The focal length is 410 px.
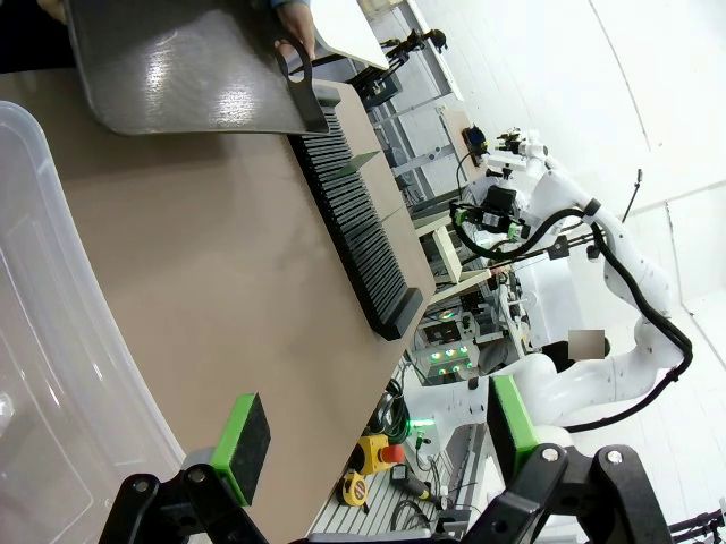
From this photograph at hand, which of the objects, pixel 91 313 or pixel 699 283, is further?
pixel 699 283

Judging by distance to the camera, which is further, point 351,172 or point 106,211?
point 351,172

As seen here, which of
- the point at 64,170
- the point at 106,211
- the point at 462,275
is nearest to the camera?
the point at 64,170

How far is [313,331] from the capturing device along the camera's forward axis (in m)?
0.575

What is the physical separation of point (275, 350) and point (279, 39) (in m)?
0.454

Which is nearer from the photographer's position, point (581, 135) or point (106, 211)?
point (106, 211)

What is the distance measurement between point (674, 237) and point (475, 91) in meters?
2.102

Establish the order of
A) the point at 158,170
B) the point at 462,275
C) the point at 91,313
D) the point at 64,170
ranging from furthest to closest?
the point at 462,275 > the point at 158,170 > the point at 64,170 > the point at 91,313

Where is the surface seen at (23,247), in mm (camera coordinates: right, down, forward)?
(-272, -24, 248)

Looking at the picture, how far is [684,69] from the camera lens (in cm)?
224.3

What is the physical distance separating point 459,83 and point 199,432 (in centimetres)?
320.0

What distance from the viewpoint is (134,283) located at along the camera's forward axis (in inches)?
13.53

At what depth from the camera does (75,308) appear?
0.225 m

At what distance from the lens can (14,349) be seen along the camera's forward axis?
22.4cm

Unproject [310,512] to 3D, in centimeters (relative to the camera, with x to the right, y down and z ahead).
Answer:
(-6.5, 29.2, 45.2)

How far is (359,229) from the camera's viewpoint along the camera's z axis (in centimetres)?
74.8

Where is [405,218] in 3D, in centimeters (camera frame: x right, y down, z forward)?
(11.0, -15.4, 104.3)

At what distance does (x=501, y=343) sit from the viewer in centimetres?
290.2

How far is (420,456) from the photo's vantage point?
962mm

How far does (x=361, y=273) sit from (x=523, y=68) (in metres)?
2.865

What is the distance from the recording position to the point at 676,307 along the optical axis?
2913 millimetres

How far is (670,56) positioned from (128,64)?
3.666m

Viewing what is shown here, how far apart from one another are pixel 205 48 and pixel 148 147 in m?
0.134
